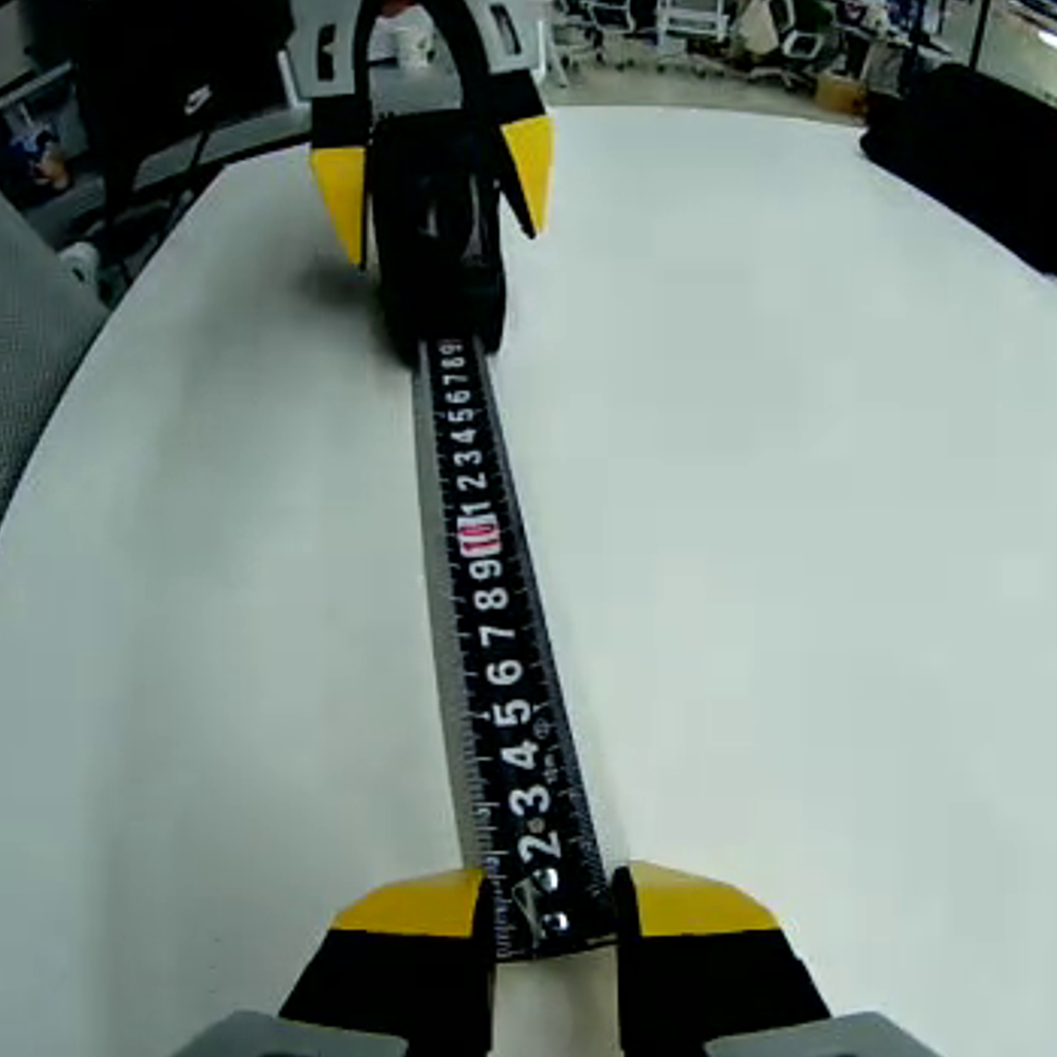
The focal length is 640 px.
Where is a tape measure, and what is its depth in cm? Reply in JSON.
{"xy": [507, 737], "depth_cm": 13.8}
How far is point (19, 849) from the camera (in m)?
0.122
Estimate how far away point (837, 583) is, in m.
0.168
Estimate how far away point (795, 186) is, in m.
0.357
